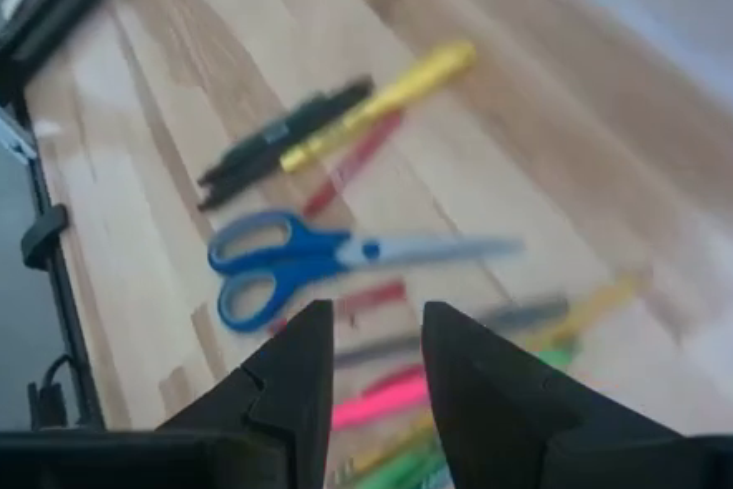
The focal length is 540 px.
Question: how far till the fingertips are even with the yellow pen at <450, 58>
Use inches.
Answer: About 9.1 inches.

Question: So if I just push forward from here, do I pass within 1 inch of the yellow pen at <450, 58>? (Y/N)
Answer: N

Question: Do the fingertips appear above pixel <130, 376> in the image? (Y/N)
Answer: Y.

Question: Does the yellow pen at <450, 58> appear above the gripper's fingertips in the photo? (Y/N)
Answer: Y.

